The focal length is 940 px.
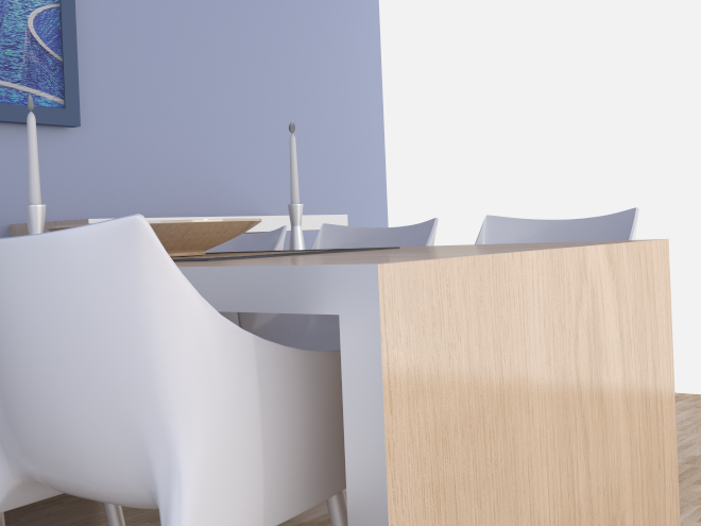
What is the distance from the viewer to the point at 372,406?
1224 millimetres

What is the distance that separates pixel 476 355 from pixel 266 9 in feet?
10.8

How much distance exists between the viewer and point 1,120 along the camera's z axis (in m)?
3.28

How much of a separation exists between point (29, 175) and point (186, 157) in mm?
2092

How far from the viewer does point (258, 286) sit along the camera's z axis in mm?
1347

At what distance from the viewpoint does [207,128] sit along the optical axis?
4.09 metres

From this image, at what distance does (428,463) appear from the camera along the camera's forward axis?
50.6 inches

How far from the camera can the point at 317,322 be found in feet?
9.40

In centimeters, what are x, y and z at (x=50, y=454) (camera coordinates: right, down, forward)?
(-40, 25, 128)

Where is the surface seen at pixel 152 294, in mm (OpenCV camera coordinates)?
(-238, 38, 1150)

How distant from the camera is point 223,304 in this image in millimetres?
1395

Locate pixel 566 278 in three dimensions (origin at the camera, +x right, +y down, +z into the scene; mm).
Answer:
(373, 28, 1608)

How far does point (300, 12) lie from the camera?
4538 mm

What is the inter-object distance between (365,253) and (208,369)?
0.68 meters

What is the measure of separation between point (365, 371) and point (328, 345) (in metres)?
1.58

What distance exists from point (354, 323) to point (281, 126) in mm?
3294

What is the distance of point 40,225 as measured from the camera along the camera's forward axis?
1.92 metres

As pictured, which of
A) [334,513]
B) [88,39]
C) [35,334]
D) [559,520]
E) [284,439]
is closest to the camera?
[35,334]

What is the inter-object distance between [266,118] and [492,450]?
10.3 ft

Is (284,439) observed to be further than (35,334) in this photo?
Yes

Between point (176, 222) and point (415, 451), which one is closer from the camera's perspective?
point (415, 451)

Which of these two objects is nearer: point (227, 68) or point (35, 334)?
point (35, 334)

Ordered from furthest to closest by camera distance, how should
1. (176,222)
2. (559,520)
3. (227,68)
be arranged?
(227,68)
(176,222)
(559,520)
